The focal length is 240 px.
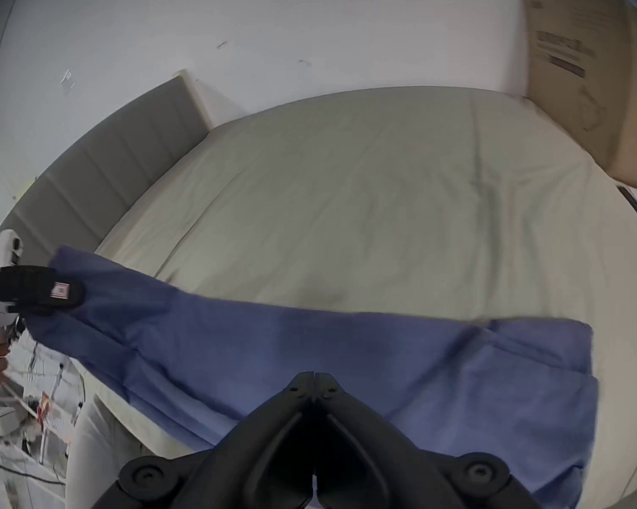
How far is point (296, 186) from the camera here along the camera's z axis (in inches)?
16.60

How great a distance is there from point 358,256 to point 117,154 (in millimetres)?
953

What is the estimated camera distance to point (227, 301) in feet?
0.91

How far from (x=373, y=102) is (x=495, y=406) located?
0.81 meters

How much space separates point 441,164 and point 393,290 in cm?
26.3

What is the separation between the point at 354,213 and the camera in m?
0.33

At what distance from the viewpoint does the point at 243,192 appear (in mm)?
462

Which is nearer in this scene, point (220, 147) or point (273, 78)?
point (220, 147)

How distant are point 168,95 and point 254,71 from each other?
404 mm

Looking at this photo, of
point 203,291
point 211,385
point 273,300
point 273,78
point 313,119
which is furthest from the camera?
point 273,78

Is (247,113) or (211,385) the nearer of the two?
(211,385)

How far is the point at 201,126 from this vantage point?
40.50 inches

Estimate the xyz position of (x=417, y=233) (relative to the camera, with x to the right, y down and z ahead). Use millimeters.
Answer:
(121, -26, 280)

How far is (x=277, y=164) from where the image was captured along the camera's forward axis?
0.51 m

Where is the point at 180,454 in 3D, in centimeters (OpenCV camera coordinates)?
(-14.5, 20.8, 16.5)

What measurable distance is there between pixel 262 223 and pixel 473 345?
32.6 cm

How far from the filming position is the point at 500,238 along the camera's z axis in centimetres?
24.1

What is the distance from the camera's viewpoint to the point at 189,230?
434 mm

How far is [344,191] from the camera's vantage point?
0.37m

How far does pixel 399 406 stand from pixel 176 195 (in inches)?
27.42

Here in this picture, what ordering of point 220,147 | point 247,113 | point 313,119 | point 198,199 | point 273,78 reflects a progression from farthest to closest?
1. point 247,113
2. point 273,78
3. point 220,147
4. point 313,119
5. point 198,199

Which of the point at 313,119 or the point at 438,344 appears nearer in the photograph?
the point at 438,344

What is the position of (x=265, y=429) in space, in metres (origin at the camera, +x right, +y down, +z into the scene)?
(-0.015, 0.051, 0.057)
